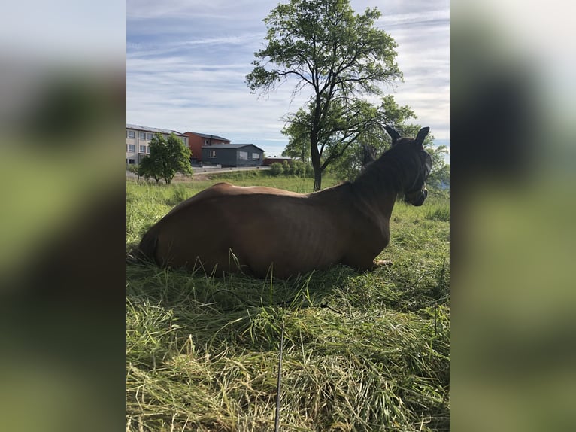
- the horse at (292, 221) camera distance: 334.9 centimetres
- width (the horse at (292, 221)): 60.6 centimetres
